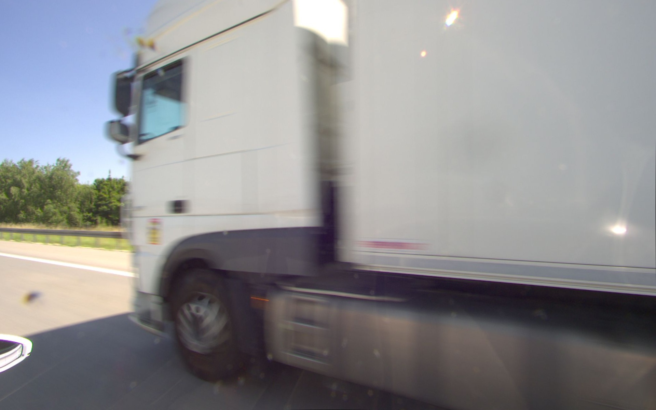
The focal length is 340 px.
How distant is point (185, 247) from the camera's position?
313 cm

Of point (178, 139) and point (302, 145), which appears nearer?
point (302, 145)

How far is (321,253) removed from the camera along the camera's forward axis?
2.27 m

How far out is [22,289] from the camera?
6769 millimetres

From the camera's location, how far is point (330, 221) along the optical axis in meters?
2.27

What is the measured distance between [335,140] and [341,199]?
39 centimetres

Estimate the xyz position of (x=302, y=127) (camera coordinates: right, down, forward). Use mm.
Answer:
(-189, -578, 2426)

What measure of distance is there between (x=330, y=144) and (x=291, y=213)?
0.55m

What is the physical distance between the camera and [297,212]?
7.97 feet

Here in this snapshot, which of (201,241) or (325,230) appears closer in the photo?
(325,230)

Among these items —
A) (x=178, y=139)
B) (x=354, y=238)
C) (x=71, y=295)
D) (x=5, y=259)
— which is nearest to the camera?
(x=354, y=238)

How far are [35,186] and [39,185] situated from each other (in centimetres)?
176

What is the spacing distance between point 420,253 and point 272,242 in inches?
43.6

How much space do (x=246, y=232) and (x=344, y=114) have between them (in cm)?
117

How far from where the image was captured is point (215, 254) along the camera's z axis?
9.45 feet

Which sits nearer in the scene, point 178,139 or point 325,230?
point 325,230

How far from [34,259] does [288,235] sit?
1325 cm

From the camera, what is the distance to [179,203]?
3076mm

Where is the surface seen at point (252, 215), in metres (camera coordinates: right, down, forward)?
(-0.60, 0.03, 2.65)

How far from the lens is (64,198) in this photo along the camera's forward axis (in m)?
55.4

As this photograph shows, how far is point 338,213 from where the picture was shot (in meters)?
2.25

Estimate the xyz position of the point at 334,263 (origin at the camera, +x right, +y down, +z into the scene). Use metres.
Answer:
(0.04, 0.33, 2.19)

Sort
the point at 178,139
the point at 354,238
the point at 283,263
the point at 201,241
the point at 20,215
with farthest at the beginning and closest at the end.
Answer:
the point at 20,215
the point at 178,139
the point at 201,241
the point at 283,263
the point at 354,238
